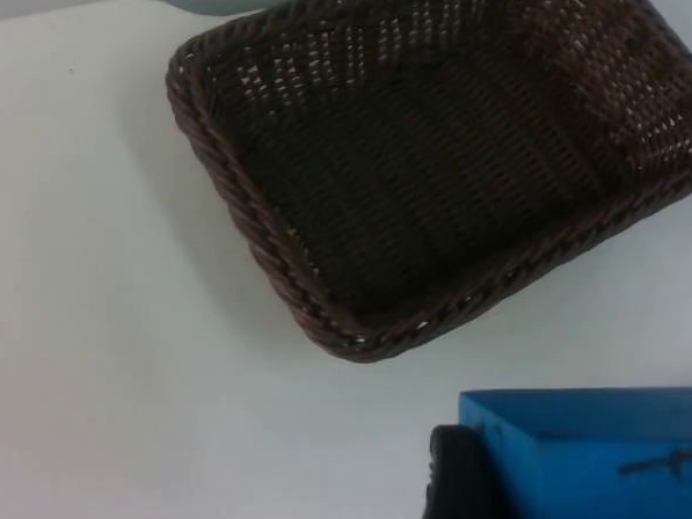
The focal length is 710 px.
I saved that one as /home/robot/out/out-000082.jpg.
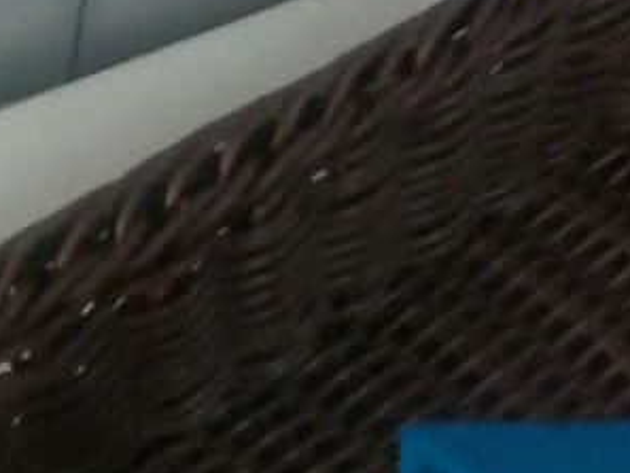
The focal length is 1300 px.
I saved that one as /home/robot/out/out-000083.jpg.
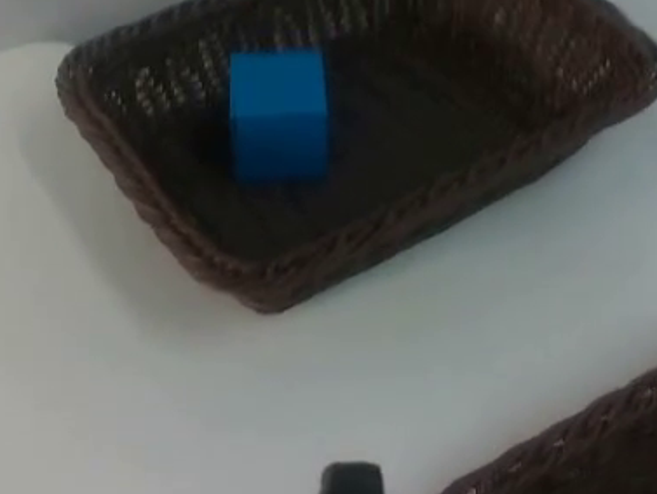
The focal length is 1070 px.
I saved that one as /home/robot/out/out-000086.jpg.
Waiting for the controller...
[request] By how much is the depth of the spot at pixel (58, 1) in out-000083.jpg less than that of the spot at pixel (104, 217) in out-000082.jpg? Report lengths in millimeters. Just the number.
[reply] 73
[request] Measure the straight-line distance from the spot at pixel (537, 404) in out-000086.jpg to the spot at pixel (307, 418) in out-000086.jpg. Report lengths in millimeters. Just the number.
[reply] 112
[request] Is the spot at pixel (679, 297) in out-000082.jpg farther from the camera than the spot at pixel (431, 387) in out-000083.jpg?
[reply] yes
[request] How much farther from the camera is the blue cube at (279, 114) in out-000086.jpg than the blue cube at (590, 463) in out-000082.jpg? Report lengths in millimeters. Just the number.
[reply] 455
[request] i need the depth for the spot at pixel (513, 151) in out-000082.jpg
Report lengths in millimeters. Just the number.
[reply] 444
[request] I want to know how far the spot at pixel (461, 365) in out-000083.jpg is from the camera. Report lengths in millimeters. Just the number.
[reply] 285
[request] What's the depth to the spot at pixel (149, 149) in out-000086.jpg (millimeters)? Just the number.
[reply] 592
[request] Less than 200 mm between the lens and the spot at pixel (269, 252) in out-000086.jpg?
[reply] no
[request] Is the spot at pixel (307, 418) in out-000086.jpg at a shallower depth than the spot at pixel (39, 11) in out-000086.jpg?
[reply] yes
